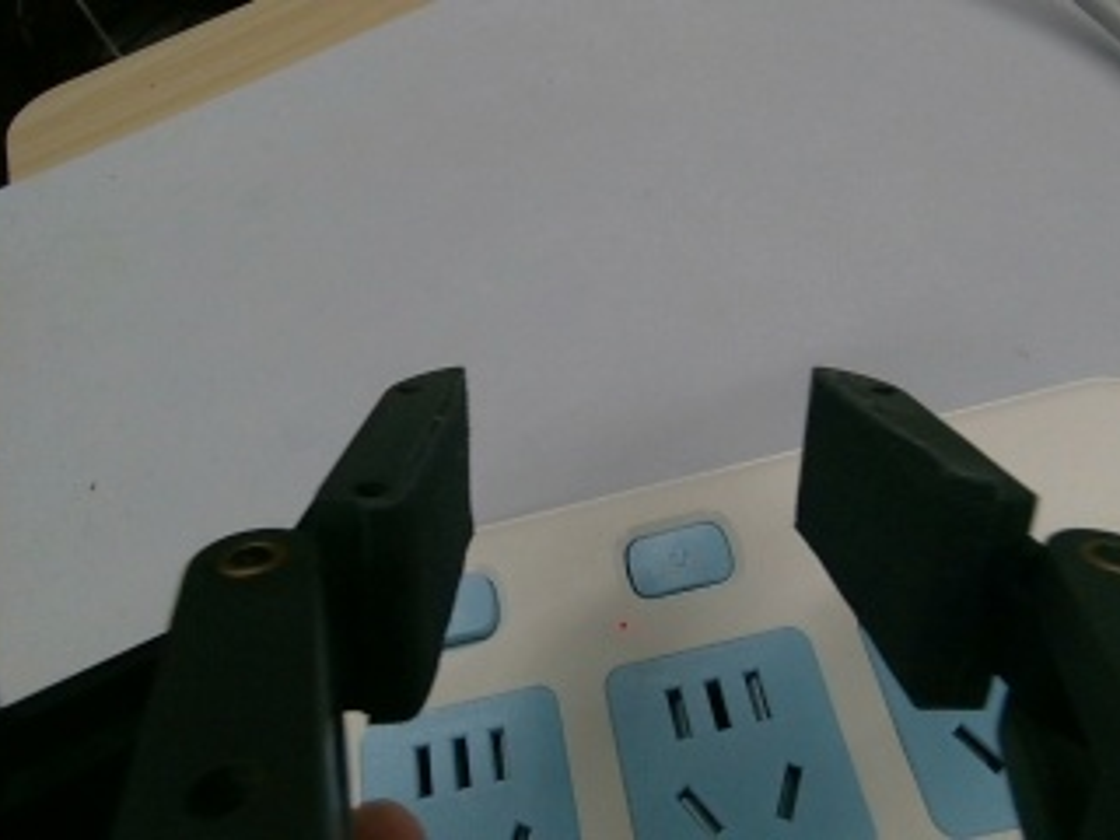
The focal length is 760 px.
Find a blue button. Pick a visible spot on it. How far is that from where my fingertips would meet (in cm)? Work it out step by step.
Where the fingertips would meet: pixel (649, 470), depth ≈ 11.4 cm
Blue button: pixel (680, 561), depth ≈ 13.2 cm
Ahead = object depth - fingertip depth = 13.2 - 11.4 = 1.8 cm
Right of the fingertips ≈ 0.7 cm
Down from the fingertips ≈ 1.7 cm
Total distance = sqrt(ahead^2 + right^2 + down^2) = sqrt(1.8^2 + 0.7^2 + 1.7^2) = 2.6 cm
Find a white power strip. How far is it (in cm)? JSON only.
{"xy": [1093, 442], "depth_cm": 13.0}
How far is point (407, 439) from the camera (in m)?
0.088
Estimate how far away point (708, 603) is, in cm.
12.8
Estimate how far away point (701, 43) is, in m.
0.246
